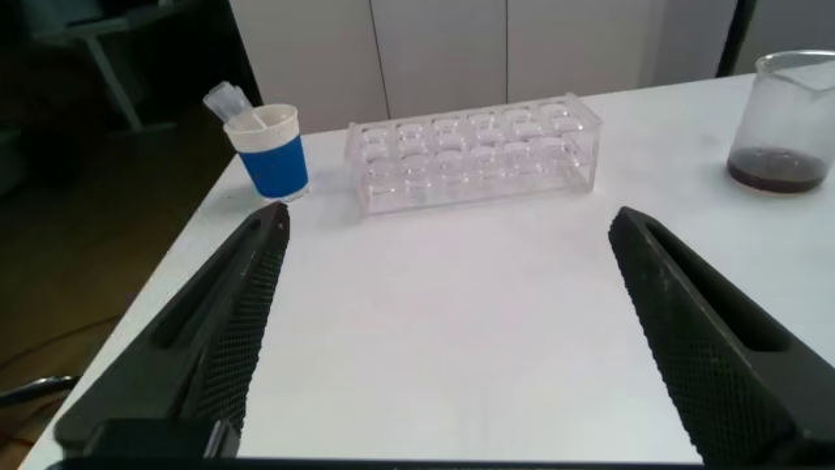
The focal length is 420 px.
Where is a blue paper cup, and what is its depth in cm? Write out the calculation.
Pixel: (268, 148)
Endpoints: (247, 167), (301, 140)
Size in pixels = sqrt((301 - 247)^2 + (167 - 140)^2) = 60 px
True size ≈ 6.4 cm
Distance = focal length * true size / size in pixels = 420 * 6.4 / 60 = 44.8 cm
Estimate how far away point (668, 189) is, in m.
0.404
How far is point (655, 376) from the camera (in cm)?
25.3
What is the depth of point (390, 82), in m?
1.375
